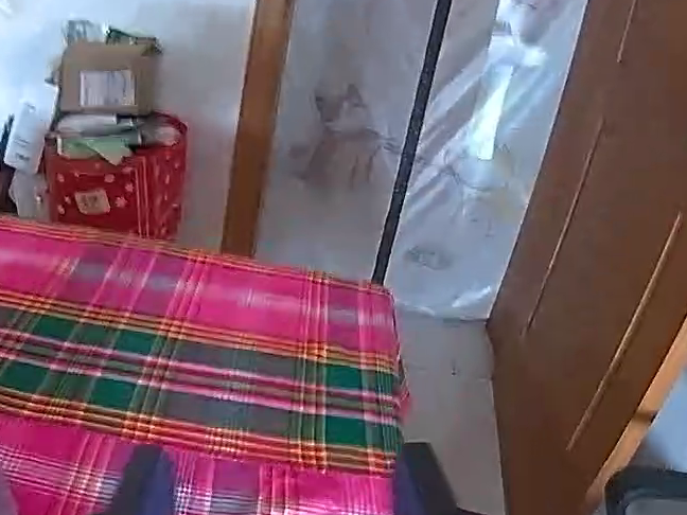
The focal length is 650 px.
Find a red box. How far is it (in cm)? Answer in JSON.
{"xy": [134, 198], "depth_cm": 137.5}
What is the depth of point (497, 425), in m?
1.642
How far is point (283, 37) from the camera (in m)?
1.436
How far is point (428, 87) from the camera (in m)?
1.720
